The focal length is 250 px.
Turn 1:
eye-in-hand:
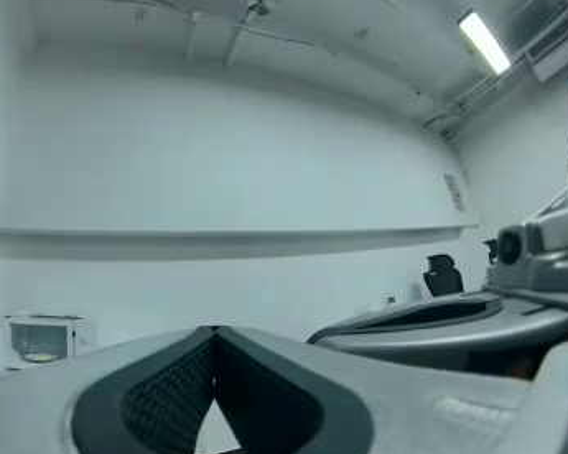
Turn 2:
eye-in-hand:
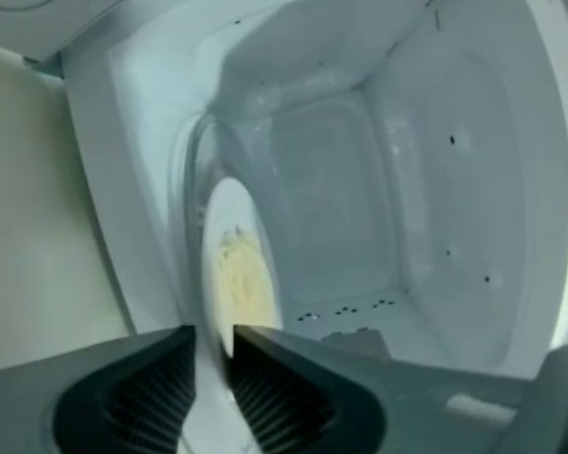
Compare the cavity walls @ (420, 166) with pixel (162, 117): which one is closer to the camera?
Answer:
Pixel (162, 117).
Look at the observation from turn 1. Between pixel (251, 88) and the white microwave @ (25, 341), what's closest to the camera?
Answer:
The white microwave @ (25, 341).
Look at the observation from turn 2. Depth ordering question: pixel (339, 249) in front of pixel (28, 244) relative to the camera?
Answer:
No.
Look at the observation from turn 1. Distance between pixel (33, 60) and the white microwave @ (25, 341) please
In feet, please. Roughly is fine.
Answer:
7 feet.
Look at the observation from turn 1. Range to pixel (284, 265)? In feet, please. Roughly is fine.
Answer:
6 feet.
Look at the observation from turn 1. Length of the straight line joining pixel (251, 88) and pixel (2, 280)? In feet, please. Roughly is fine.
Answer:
8 feet.
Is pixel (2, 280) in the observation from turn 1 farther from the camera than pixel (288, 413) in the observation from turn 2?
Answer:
Yes.
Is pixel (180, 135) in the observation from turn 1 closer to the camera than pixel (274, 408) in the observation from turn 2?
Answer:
No.
